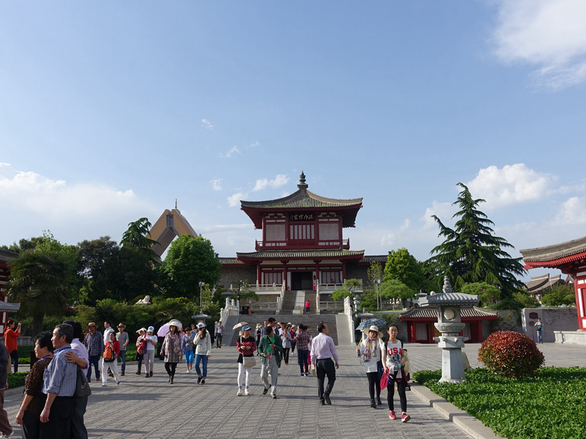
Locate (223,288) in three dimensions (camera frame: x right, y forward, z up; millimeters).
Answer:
(-5646, 40422, -5553)

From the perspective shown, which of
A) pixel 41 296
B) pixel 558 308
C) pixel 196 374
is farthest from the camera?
pixel 558 308

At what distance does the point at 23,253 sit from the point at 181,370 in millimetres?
9022

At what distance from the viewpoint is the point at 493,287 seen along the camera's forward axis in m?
34.6

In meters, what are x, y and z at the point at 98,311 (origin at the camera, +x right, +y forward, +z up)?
(-9.84, 25.32, -4.67)

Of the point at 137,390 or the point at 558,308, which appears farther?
the point at 558,308

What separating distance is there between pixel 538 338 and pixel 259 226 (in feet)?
96.9

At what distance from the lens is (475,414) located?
769 centimetres

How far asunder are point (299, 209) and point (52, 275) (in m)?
29.7

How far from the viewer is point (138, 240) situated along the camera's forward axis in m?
42.4

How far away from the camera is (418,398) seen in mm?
10049

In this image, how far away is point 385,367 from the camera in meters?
8.21

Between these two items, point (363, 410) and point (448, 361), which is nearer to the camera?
point (363, 410)

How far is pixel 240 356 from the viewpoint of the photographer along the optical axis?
11021mm

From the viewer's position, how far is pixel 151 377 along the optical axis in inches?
580

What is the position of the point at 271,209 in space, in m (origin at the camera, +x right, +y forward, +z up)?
(-2.08, 47.83, 0.99)

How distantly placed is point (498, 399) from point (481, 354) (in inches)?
138

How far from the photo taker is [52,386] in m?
4.66

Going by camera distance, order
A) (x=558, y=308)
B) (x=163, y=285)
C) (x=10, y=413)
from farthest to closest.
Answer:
1. (x=163, y=285)
2. (x=558, y=308)
3. (x=10, y=413)

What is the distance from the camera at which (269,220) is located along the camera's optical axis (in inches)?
1931

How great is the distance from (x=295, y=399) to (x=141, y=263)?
30.9 m

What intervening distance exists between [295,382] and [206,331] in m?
2.68

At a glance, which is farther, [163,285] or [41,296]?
[163,285]
